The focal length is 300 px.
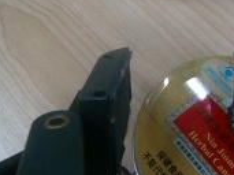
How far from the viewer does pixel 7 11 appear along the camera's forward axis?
0.545 ft

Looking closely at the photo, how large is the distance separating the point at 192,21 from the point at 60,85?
7.5cm

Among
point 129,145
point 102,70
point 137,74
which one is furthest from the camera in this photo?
point 137,74

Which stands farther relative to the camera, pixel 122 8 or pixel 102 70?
pixel 122 8

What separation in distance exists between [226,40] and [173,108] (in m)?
0.060

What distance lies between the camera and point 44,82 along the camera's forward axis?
0.483 feet

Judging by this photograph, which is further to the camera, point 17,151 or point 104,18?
point 104,18

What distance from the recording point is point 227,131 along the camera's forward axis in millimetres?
106

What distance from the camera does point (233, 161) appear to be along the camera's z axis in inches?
4.02

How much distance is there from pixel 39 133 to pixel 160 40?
0.319ft

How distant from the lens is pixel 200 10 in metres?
0.156

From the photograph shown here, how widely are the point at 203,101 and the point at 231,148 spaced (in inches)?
0.77

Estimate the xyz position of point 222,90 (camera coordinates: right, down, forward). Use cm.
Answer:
(4.1, 0.1, 11.3)

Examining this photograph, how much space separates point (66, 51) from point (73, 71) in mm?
12

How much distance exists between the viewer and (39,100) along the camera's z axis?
0.144 meters

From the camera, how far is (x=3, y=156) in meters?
0.135

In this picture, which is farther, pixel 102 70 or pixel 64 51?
pixel 64 51

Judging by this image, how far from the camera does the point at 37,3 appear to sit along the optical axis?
0.167 m

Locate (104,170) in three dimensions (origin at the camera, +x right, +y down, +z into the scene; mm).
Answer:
(-3, 21, 79)

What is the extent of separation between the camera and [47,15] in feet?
0.534

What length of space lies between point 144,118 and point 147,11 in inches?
2.80

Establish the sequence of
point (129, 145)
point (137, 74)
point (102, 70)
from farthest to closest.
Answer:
point (137, 74) > point (129, 145) > point (102, 70)

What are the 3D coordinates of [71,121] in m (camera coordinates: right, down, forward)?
(-0.010, 0.008, 0.072)
